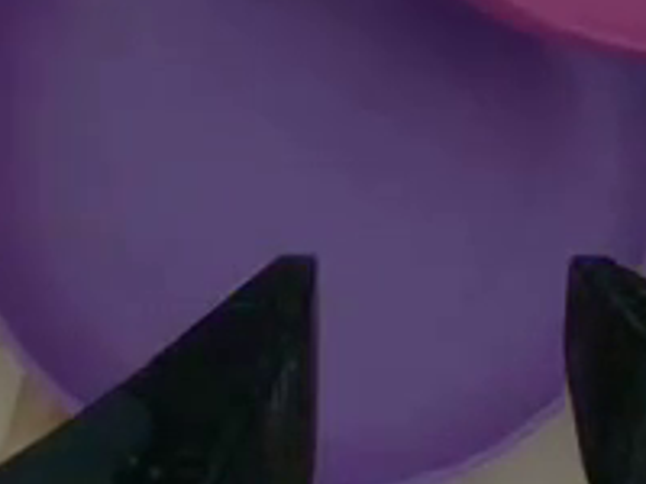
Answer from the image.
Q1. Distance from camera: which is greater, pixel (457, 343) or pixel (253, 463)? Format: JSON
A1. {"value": "pixel (457, 343)"}

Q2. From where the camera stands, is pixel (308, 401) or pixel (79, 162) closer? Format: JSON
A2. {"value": "pixel (308, 401)"}

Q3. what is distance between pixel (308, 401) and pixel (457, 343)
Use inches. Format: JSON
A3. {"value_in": 8.0}

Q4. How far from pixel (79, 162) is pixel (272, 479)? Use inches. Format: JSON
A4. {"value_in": 8.4}

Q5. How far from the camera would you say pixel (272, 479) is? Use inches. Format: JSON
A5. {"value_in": 3.2}

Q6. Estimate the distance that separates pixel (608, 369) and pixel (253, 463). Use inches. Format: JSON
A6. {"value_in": 1.4}

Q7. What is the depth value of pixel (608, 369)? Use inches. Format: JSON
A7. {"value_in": 3.7}

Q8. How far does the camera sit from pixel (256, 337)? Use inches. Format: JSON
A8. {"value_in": 3.4}

